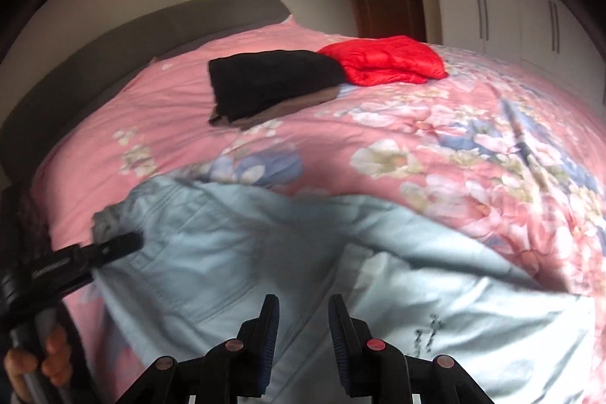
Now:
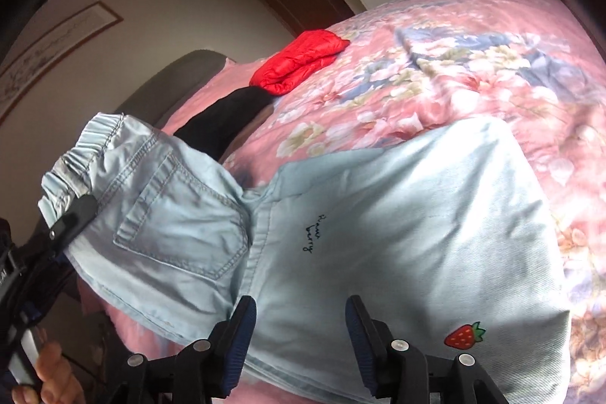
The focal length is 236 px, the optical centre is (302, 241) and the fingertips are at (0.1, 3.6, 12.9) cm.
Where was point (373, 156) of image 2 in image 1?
[500, 269]
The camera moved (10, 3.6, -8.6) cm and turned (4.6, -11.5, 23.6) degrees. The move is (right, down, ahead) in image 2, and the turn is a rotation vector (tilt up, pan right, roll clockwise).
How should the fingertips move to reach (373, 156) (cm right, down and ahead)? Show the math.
In image 1: (500, 269)
Lens distortion: too large to triangulate
Depth by eye ≈ 17.6 cm
Right of the camera ≈ 5.7 cm
Down from the camera ≈ -7.0 cm
From the fingertips = (right, down, depth) - fingertips = (5.7, -7.0, 17.6) - (0.1, 3.6, 12.9) = (5.6, -10.6, 4.7) cm
If I closed now, would that point be between the fingertips? no
